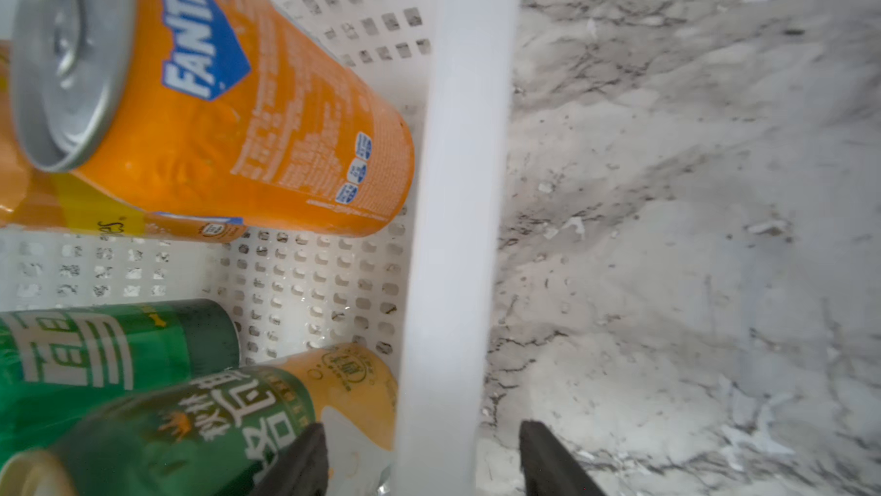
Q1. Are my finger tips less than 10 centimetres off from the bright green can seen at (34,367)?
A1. no

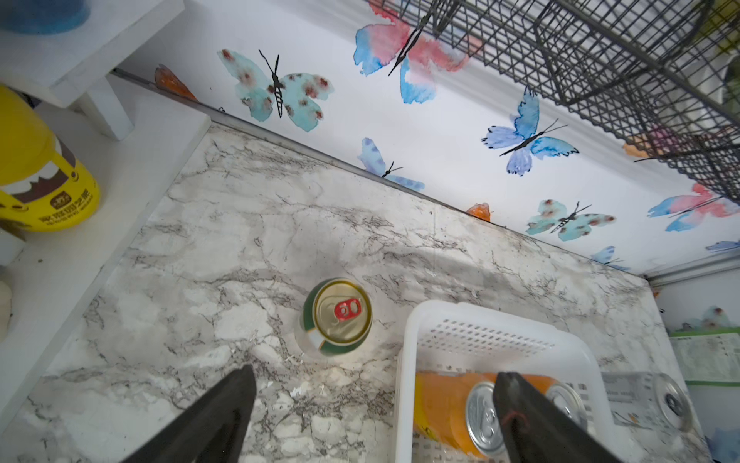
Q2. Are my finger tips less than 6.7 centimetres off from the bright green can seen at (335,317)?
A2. no

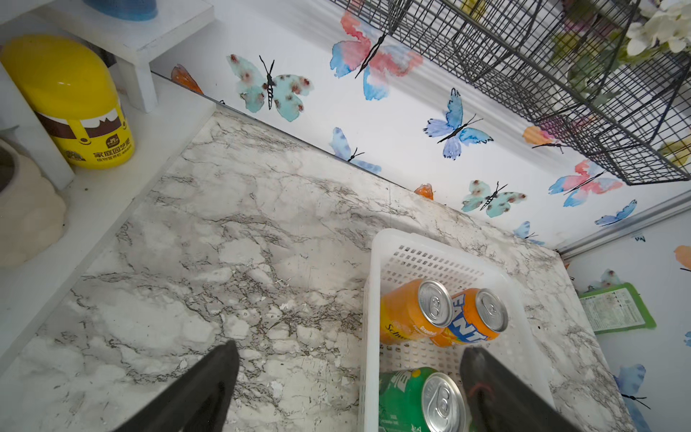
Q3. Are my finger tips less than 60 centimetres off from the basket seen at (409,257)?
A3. yes

